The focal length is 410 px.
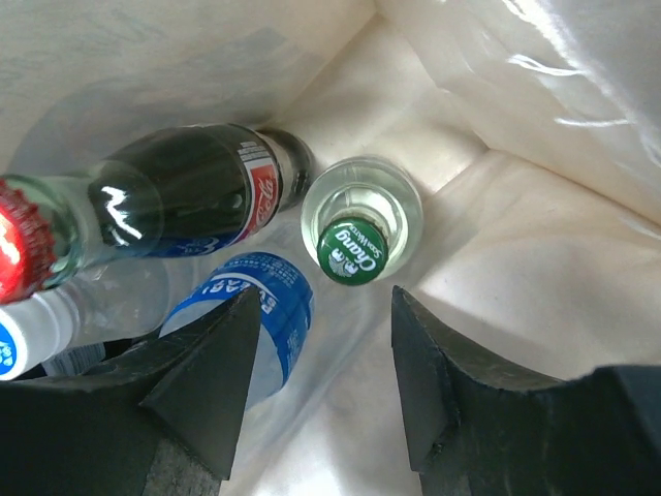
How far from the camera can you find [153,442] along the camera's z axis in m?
0.066

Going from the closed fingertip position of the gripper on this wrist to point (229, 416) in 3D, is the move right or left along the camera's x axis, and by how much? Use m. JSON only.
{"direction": "left", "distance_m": 0.024}

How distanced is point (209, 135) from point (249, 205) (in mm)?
33

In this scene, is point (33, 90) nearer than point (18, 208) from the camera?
No

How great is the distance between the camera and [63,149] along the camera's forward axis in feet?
0.597

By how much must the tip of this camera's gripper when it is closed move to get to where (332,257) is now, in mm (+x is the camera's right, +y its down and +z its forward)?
(3, -14, 4)

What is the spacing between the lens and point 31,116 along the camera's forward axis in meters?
0.154

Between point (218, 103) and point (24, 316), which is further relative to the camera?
point (218, 103)

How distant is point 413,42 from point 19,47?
0.195 m

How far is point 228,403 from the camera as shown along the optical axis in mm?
108

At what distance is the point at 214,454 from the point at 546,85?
0.137 meters

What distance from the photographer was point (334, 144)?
12.05 inches

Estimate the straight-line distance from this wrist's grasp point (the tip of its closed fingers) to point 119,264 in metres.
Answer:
0.094

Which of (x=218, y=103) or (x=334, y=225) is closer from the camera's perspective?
(x=334, y=225)

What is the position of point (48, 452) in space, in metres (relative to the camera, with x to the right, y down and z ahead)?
(-0.034, 0.024, 0.048)

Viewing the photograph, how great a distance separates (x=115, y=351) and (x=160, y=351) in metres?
0.150

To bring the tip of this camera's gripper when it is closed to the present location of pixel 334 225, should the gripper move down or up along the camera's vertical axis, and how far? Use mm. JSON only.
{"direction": "up", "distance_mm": 26}

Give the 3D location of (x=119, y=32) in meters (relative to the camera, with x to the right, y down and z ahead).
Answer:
(-0.072, -0.070, 0.133)

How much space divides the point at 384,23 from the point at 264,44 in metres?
0.123

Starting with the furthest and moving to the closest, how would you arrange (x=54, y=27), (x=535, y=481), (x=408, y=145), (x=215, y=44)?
(x=408, y=145) > (x=215, y=44) > (x=54, y=27) > (x=535, y=481)

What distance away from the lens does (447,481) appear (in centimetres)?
7.5

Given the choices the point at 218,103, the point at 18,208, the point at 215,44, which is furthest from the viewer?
the point at 218,103

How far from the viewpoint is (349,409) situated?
142mm

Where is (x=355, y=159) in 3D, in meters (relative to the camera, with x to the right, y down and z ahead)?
(0.009, -0.044, 0.209)

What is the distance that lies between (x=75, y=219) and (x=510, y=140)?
0.202 meters

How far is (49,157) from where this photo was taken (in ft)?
0.588

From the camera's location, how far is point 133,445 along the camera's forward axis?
61 mm
